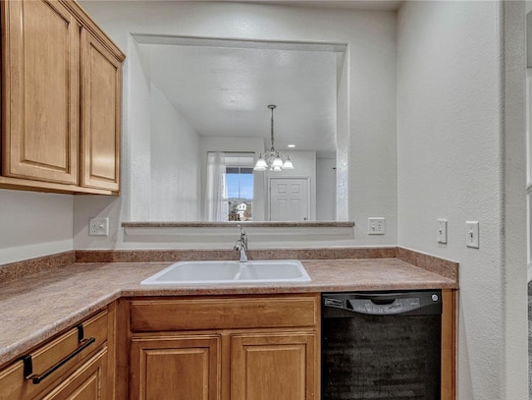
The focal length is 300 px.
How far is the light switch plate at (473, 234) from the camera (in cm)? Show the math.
Opposite edges: (473, 221), (473, 248)
Actual size ≈ 11.5 cm
Size in pixels = 248 − 221 = 27 px
Depth = focal length × actual size ÷ size in pixels = 300 × 11.5 ÷ 27 = 127.8 cm
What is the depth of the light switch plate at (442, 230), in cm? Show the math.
Opposite edges: (441, 219), (441, 244)
Actual size ≈ 12.3 cm
Size in pixels = 244 − 219 = 25 px
Depth = focal length × actual size ÷ size in pixels = 300 × 12.3 ÷ 25 = 147.6 cm
